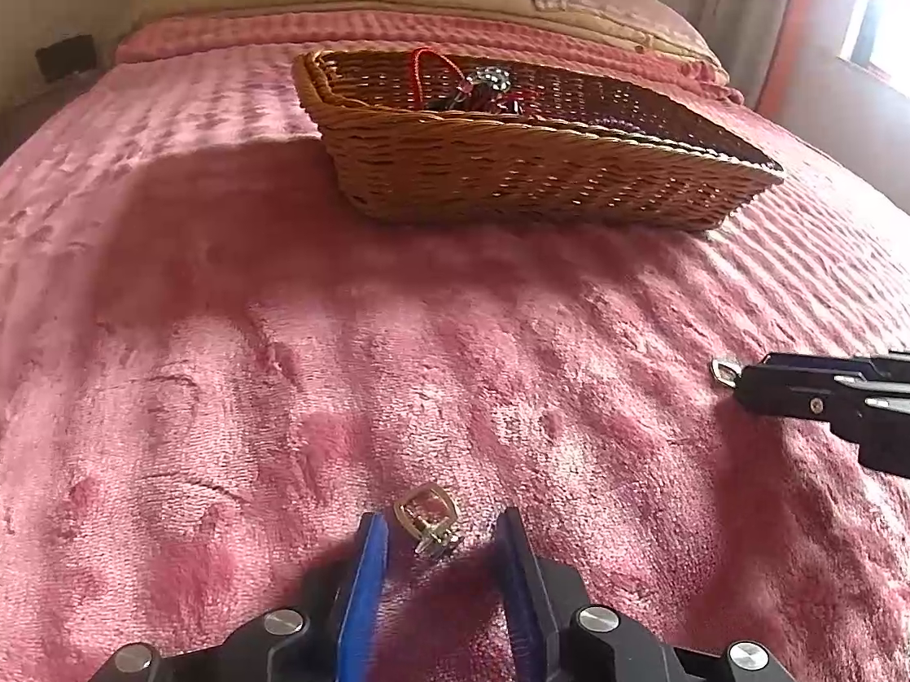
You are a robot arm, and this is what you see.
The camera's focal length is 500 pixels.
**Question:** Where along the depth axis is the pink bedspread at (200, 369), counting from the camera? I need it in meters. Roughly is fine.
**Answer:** Roughly 0.15 m.

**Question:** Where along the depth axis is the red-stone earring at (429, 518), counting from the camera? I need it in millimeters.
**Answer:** Roughly 126 mm.

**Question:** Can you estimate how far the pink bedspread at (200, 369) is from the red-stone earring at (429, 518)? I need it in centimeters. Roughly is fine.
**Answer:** Roughly 9 cm.

